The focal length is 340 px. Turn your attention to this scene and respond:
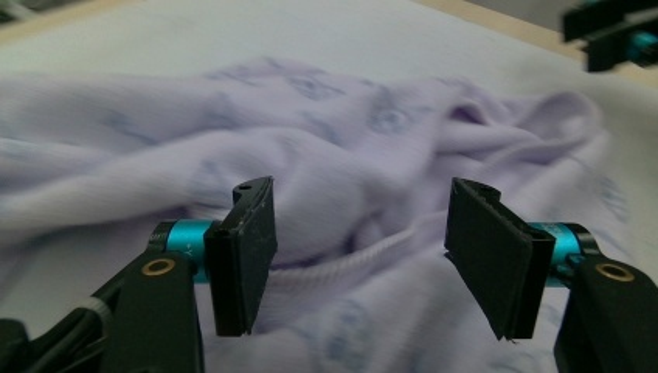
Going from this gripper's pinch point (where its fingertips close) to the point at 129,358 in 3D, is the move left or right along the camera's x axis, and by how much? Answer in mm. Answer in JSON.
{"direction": "left", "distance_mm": 37}

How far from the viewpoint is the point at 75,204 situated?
0.122m

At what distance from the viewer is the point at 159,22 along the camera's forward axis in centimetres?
29.0

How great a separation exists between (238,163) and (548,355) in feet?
0.490

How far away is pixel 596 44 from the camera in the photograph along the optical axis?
0.672ft

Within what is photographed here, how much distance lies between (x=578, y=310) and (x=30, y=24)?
15.26 inches

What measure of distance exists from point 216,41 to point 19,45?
0.141 metres

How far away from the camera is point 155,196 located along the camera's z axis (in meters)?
0.141

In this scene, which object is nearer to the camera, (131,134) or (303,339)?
(303,339)

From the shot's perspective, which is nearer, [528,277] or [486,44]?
[528,277]

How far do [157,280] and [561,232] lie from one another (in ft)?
0.289

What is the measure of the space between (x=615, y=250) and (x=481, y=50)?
0.209 meters

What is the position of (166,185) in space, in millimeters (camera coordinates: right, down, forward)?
(-69, 0, 142)

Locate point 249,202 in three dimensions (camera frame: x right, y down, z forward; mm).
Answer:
(-21, 4, 86)

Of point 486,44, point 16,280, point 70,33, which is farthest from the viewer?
point 486,44

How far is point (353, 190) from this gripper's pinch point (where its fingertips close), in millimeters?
32

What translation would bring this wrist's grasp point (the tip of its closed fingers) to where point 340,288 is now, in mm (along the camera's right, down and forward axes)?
(-5, 34, 23)

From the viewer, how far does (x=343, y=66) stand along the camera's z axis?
27.2 cm

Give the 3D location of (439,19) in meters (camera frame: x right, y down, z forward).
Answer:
(0.114, -0.172, 0.345)

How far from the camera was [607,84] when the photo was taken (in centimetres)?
29.3

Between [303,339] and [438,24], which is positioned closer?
[303,339]

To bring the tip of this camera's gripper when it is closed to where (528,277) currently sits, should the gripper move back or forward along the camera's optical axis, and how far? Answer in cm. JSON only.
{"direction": "back", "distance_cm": 4.5}

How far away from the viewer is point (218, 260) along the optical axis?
7.3 cm

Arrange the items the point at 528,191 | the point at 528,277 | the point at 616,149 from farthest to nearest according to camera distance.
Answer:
the point at 616,149, the point at 528,191, the point at 528,277

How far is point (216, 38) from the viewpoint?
283 millimetres

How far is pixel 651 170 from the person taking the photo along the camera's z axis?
0.744 feet

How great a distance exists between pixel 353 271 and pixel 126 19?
0.296 meters
